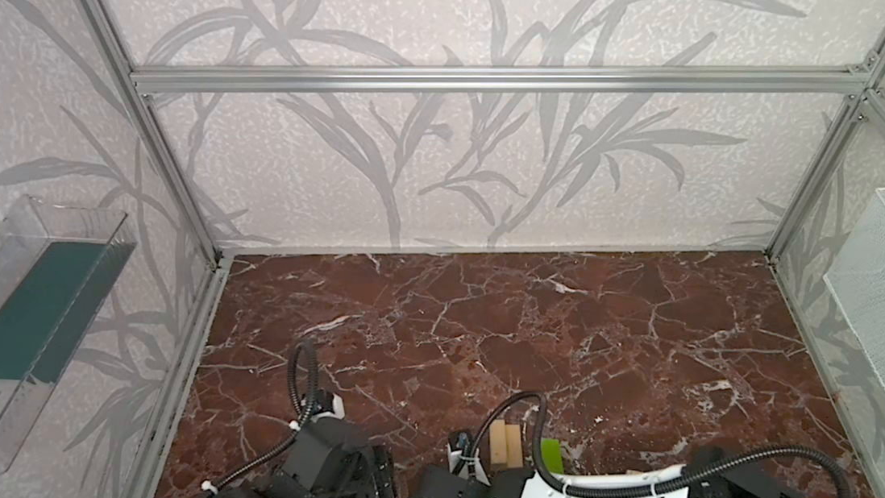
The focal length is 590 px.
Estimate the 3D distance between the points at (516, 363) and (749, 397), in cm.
40.4
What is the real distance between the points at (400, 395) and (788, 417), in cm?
65.9
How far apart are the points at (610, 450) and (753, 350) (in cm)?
35.6
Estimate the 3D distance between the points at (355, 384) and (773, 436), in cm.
70.5
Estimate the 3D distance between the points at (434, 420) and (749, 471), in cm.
57.6
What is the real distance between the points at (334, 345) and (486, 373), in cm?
28.5
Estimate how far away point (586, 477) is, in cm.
57.3
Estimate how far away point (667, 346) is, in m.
1.092
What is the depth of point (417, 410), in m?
1.009
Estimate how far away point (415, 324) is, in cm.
112.3
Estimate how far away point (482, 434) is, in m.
0.790
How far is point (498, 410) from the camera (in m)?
0.796
